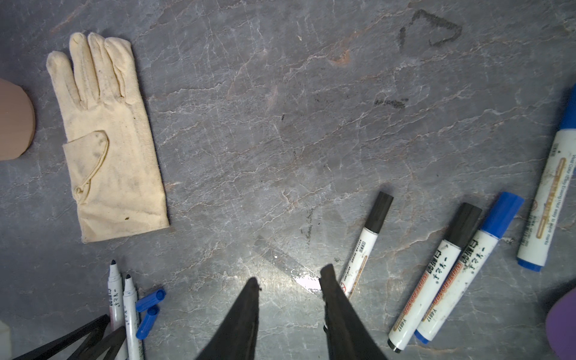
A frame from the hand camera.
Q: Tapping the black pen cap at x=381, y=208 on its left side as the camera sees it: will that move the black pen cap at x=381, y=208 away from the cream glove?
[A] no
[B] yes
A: [B] yes
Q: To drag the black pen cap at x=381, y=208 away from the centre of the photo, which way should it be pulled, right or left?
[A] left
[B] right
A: [B] right
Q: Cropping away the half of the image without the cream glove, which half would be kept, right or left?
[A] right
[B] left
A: [B] left
